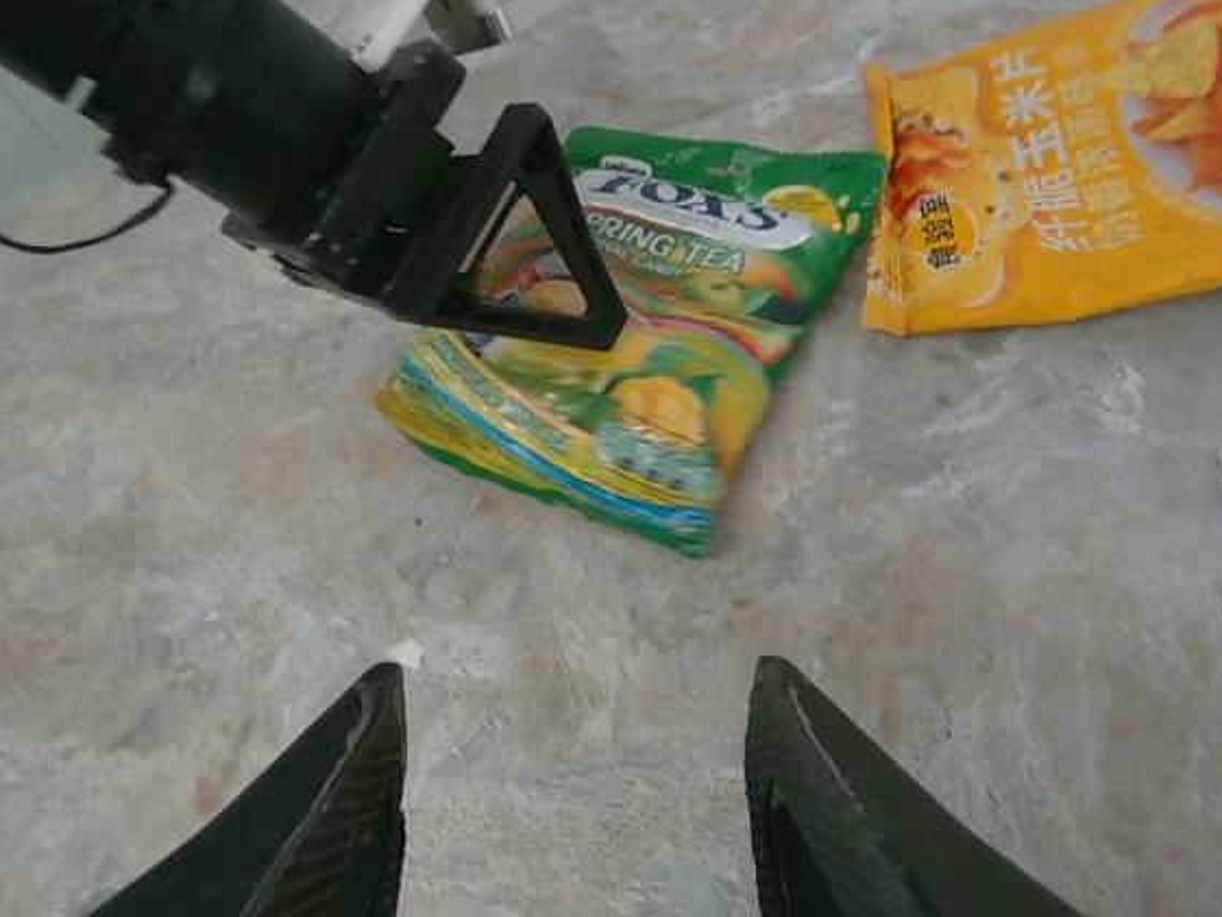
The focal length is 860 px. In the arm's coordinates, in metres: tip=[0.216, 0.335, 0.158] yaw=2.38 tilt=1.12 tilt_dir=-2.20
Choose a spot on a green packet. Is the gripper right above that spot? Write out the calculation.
Green packet: pixel (724, 240)
Spot straight below the gripper: (738, 888)
Gap right in the image ≈ 0.022 m
Gap up in the image ≈ 0.195 m
Image right, in the arm's axes = (cos(yaw), sin(yaw)) = (cos(2.38), sin(2.38)) = (-0.724, 0.690)
Image up, in the arm's axes = (-sin(yaw), cos(yaw)) = (-0.690, -0.724)
Move = gap right · image right + gap up · image up = 0.022 · (-0.724, 0.690) + 0.195 · (-0.690, -0.724) = (-0.150, -0.126) m
Goal = tip + move = (0.216, 0.335) + (-0.150, -0.126) = (0.066, 0.209) m
Distance to move = √((-0.150)² + (-0.126)²) = 0.196 m
Lined up (within 0.02 m)? 0.196 ≥ 0.02, so no
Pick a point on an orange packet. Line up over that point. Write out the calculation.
Orange packet: pixel (1068, 155)
Spot straight below the gripper: (738, 888)
Gap right in the image ≈ 0.140 m
Gap up in the image ≈ 0.210 m
Image right, in the arm's axes = (cos(yaw), sin(yaw)) = (cos(2.38), sin(2.38)) = (-0.724, 0.690)
Image up, in the arm's axes = (-sin(yaw), cos(yaw)) = (-0.690, -0.724)
Move = gap right · image right + gap up · image up = 0.140 · (-0.724, 0.690) + 0.210 · (-0.690, -0.724) = (-0.246, -0.055) m
Goal = tip + move = (0.216, 0.335) + (-0.246, -0.055) = (-0.030, 0.280) m
Distance to move = √((-0.246)² + (-0.055)²) = 0.252 m
Already lined up (within 0.02 m)? 0.252 ≥ 0.02, so no
